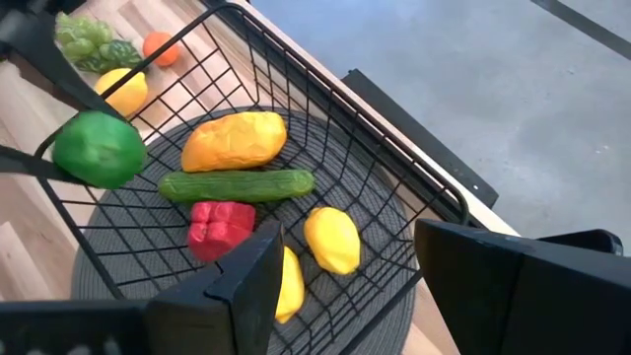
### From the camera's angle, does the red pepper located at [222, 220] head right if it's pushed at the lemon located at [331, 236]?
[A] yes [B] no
[A]

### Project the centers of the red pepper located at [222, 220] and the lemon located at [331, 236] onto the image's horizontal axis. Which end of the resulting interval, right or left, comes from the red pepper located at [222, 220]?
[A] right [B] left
[B]

